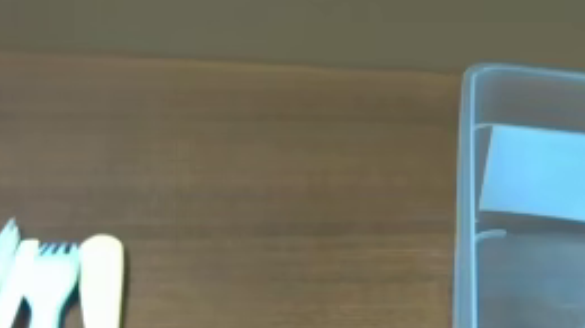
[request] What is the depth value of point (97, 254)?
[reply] 39.0 centimetres.
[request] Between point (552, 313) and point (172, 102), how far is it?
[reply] 31.7 centimetres.
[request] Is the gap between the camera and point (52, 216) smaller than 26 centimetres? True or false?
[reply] False.
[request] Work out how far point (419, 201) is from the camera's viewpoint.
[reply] 44.5 centimetres.
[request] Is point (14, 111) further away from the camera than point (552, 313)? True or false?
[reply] True.
